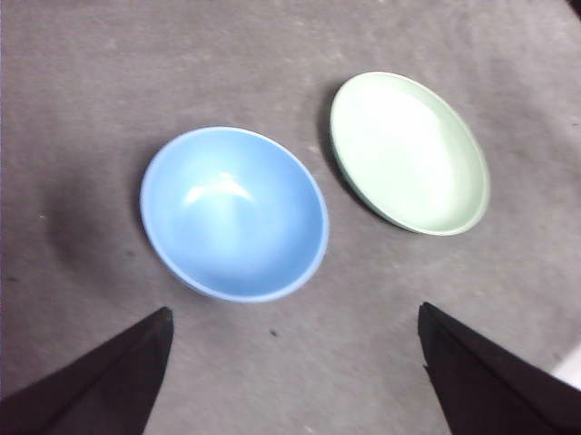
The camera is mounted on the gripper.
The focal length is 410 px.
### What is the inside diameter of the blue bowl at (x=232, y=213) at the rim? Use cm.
13.2

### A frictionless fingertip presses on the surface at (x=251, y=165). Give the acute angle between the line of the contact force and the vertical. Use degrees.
60

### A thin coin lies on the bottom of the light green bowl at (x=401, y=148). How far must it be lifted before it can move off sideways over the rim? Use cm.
2.2

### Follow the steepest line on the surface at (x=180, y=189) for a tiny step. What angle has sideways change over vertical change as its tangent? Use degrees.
38

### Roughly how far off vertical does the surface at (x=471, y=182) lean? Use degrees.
60

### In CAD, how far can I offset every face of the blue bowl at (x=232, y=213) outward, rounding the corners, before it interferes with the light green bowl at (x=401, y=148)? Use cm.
6.5

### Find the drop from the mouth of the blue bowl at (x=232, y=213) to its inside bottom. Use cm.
4.7

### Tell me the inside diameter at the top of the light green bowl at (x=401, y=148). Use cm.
18.6

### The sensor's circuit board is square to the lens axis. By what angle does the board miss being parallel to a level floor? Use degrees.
34

